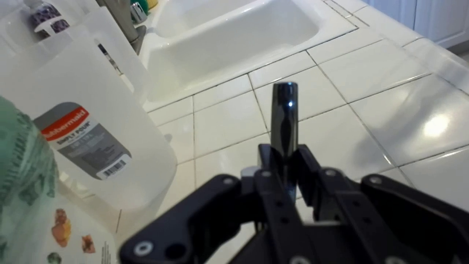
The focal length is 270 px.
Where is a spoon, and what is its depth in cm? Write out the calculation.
Position in the image: (284, 121)
Opposite edges: (270, 142), (297, 142)
Size in the image = 297 - 270 = 27 px
Physical size: about 1.6 cm
Distance = focal length * physical size / size in the image = 270 * 1.6 / 27 = 16.0 cm
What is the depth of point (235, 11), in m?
0.775
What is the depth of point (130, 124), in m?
0.306
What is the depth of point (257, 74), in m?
0.481
